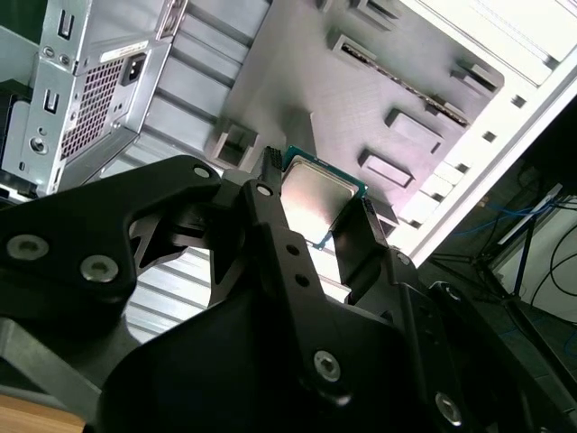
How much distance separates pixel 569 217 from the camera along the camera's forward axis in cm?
124.0

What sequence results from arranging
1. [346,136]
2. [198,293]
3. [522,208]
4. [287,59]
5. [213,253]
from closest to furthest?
[213,253] → [287,59] → [346,136] → [198,293] → [522,208]

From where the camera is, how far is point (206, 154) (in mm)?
365

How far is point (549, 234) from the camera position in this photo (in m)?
1.273

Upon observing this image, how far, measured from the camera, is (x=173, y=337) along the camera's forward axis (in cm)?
6.3

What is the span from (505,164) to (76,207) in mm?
410

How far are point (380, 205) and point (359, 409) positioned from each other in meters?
0.331

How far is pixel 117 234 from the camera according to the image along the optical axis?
0.243 ft

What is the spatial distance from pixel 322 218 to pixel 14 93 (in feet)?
0.531

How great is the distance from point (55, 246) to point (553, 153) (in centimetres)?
140.8

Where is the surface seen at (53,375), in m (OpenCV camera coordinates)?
(-0.040, 0.028, 0.061)

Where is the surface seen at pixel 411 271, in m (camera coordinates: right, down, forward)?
(0.041, 0.019, 0.117)

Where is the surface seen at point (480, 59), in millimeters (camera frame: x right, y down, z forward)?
(171, -138, 315)

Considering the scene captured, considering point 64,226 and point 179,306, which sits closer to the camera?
point 64,226

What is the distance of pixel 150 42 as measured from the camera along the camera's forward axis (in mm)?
248

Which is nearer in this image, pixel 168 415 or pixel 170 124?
pixel 168 415

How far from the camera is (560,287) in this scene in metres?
1.409

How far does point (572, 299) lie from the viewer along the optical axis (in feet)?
4.755

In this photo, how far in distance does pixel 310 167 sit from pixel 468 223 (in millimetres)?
1466

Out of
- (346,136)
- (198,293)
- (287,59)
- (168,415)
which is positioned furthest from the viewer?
(198,293)

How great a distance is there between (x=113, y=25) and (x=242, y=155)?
0.572ft

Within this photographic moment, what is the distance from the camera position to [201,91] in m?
0.336
